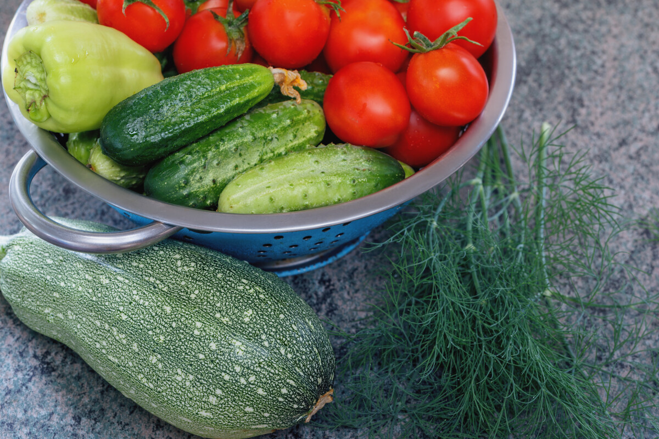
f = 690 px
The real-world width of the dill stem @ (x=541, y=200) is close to 0.2 inches.
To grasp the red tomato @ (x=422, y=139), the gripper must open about 2.1 inches.
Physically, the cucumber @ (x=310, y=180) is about 3.8 inches in length.
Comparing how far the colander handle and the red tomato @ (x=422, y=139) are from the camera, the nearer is the colander handle.
